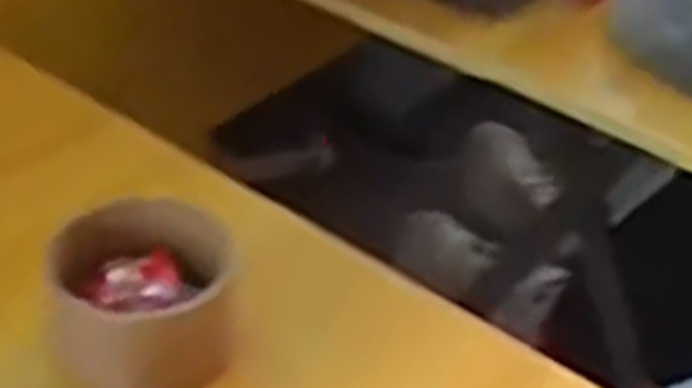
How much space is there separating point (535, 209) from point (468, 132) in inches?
6.37

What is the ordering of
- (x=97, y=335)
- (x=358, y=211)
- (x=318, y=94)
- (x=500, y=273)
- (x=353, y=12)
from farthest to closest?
1. (x=358, y=211)
2. (x=318, y=94)
3. (x=500, y=273)
4. (x=353, y=12)
5. (x=97, y=335)

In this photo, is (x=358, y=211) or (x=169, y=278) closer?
(x=169, y=278)

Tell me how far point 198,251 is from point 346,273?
85mm

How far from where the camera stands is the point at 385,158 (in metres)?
1.572

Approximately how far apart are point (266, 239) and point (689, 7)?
27.1cm

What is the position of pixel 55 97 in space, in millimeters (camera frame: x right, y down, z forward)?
(-166, -55, 767)

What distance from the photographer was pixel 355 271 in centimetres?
66.2

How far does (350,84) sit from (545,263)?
0.362 m

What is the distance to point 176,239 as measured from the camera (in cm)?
61.1

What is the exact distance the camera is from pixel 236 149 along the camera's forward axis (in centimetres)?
169.3

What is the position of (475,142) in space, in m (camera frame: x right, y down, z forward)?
(0.142, -0.056, 1.455)

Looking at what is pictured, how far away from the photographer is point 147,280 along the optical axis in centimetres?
61.1

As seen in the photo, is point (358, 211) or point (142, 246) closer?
point (142, 246)

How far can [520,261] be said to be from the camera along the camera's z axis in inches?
48.34

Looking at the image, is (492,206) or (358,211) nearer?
(492,206)

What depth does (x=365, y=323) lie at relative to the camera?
65.2 centimetres

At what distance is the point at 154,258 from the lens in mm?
616

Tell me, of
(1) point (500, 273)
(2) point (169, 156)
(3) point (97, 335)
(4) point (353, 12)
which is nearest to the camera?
(3) point (97, 335)

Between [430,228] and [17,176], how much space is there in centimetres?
55.6

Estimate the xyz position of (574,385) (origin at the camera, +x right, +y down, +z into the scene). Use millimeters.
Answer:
(102, 85, 598)

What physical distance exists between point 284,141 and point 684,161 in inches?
36.37

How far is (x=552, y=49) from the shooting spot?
2.612 ft
